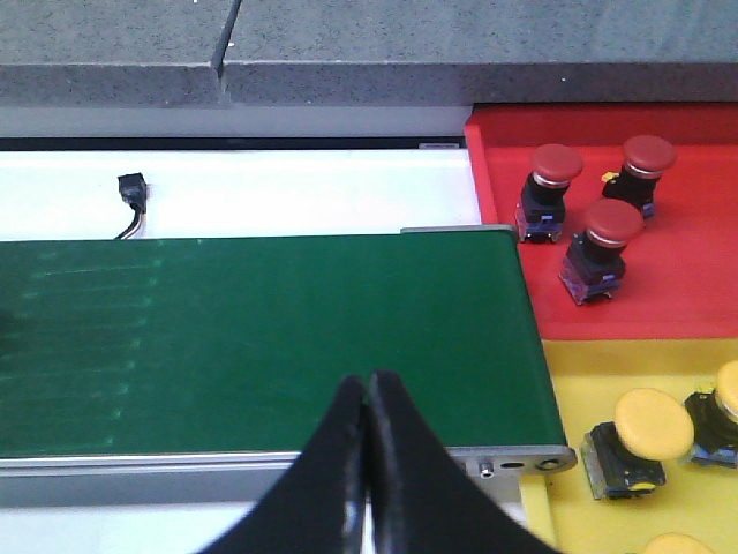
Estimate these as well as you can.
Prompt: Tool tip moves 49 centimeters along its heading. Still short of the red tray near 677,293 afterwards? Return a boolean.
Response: false

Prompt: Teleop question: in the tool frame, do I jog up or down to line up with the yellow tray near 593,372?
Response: In the tool frame, pointing straight at the yellow tray near 593,372 requires the gripper to move down.

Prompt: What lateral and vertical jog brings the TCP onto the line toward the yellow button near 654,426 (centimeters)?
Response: The horizontal and vertical correction to target the yellow button near 654,426 is 14.0 centimeters to the right and 10.5 centimeters down.

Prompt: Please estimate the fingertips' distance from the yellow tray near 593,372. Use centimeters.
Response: The distance separating the yellow tray near 593,372 from the fingertips is 31.0 centimeters.

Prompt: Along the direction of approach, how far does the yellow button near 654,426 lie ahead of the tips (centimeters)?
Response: The approach depth from the fingertips to the yellow button near 654,426 is about 14.1 centimeters.

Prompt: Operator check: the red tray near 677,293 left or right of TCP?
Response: The lateral correction needed for the red tray near 677,293 is to the right.

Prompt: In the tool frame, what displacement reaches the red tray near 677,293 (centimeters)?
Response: In the end effector's frame, the offset from the fingertips to the red tray near 677,293 is 22.8 centimeters to the right, 10.0 centimeters down and 29.7 centimeters forward.

